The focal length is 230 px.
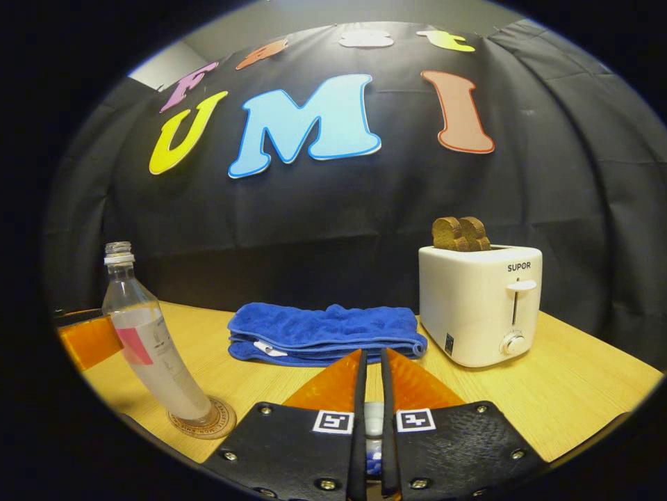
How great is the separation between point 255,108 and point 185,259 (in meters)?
0.474

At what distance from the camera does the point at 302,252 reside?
44.8 centimetres

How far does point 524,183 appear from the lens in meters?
0.363

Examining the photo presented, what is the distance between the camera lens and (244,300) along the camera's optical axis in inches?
19.55

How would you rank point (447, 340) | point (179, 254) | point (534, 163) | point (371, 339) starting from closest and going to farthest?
point (447, 340)
point (371, 339)
point (534, 163)
point (179, 254)

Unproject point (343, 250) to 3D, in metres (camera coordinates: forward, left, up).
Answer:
(0.436, -0.020, 0.001)

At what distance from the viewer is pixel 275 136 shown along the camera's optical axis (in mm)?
424

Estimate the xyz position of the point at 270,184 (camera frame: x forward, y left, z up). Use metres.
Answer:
(0.440, 0.136, 0.156)

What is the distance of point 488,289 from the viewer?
18.6 centimetres

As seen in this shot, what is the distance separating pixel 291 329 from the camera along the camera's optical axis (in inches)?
13.49

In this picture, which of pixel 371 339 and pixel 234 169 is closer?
pixel 371 339

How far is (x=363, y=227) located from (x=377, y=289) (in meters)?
0.144

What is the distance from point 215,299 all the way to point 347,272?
0.361 metres

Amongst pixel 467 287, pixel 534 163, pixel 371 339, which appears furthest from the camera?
pixel 534 163

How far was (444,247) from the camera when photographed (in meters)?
0.310

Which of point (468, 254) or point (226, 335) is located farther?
point (226, 335)

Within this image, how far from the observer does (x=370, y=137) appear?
0.390 meters

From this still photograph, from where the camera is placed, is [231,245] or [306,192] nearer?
[306,192]

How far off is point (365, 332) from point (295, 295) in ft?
0.667

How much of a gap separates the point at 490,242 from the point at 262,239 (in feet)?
1.632

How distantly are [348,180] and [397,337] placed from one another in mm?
327

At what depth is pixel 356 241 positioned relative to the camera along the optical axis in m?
0.431

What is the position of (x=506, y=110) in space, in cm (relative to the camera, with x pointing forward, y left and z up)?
(34.8, -43.8, 44.4)
